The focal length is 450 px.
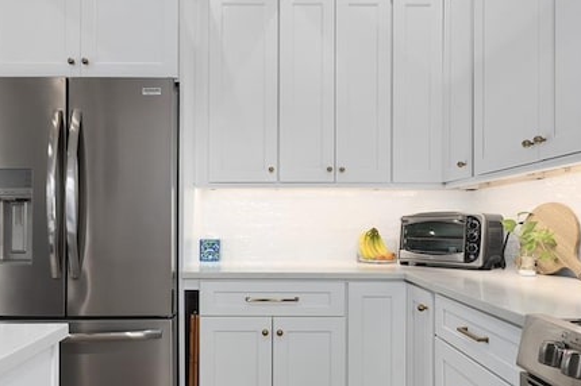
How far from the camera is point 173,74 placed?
7.31ft

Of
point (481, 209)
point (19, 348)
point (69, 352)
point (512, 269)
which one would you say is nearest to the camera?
point (19, 348)

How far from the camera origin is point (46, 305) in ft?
6.50

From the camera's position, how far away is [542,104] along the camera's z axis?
68.3 inches

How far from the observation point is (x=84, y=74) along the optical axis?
2.23 meters

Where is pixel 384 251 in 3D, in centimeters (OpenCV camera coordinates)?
(56, 36, 272)

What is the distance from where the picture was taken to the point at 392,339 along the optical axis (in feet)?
7.27

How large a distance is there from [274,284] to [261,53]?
4.37 ft

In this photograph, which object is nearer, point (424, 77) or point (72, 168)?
point (72, 168)

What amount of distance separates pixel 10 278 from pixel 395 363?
188 centimetres

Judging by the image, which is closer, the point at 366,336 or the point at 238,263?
the point at 366,336

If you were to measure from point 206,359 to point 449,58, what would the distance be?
6.92ft

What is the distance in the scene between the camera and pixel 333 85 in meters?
2.67

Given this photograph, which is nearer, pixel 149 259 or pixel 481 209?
pixel 149 259

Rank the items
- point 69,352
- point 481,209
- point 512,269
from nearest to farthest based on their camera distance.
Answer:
1. point 69,352
2. point 512,269
3. point 481,209

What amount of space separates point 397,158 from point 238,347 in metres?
1.40

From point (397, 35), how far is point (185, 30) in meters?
1.21

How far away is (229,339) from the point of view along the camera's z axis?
2.18m

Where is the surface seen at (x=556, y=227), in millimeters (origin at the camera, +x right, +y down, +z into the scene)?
(1186, 160, 2057)

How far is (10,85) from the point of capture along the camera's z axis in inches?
81.3

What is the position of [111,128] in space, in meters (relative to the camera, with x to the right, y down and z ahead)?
(-0.83, -0.29, 2.07)

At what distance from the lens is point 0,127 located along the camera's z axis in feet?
6.73

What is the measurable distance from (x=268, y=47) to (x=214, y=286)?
4.59 feet
